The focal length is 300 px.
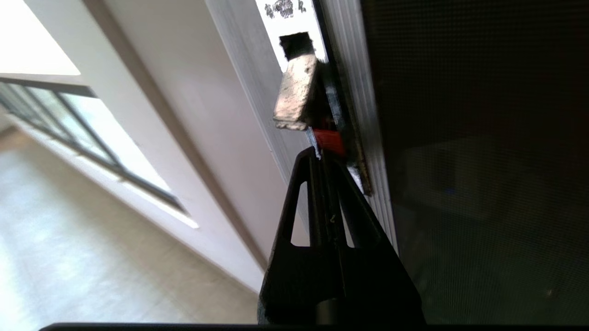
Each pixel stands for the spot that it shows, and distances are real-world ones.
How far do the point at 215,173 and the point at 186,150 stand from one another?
0.110 metres

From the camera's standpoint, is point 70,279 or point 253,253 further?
point 70,279

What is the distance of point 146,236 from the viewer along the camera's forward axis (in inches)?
94.51

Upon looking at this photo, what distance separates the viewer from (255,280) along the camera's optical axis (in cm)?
147.1

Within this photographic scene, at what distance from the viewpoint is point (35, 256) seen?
2595 mm

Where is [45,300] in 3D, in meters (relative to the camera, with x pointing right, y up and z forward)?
(-1.840, -0.990, 2.163)

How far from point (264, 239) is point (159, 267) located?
145.5cm

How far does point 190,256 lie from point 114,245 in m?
0.797

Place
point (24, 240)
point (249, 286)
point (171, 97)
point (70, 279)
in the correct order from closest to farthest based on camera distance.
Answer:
point (171, 97), point (249, 286), point (70, 279), point (24, 240)

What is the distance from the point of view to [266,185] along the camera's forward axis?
734 mm

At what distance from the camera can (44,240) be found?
8.984ft

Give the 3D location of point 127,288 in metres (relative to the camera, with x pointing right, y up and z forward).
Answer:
(-1.173, -0.857, 2.050)

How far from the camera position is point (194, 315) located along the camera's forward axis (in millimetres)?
1745

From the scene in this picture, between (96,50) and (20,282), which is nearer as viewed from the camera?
(96,50)

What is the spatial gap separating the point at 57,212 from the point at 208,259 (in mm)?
2199

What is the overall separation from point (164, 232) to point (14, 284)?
4.291 ft

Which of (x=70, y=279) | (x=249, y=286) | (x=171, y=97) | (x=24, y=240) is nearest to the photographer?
(x=171, y=97)

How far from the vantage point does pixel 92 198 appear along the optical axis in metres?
3.049

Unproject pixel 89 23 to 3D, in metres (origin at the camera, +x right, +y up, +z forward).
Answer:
(-0.467, 0.325, 0.669)

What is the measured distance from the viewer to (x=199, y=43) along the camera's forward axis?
1.666ft

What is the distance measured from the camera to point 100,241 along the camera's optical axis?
98.17 inches

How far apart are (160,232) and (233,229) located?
1.590 meters

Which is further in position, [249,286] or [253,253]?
[249,286]
